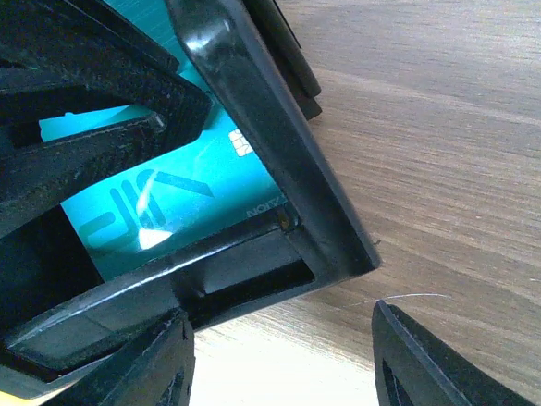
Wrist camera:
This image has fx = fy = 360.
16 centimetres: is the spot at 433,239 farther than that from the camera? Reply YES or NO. NO
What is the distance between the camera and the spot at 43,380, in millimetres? 101 millimetres
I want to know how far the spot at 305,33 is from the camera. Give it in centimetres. 12.9 centimetres
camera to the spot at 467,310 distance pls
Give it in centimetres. 10.2 centimetres
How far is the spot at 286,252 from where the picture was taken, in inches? 3.1 inches
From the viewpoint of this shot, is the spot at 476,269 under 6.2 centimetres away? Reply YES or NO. NO
